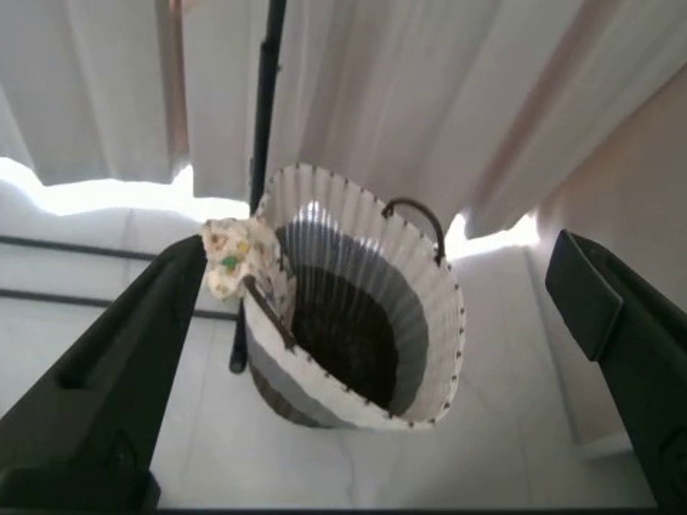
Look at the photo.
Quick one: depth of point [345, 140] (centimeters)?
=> 115.7
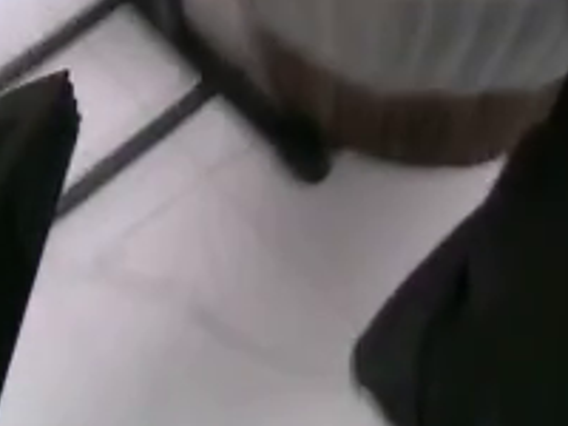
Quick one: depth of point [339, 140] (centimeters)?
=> 87.8
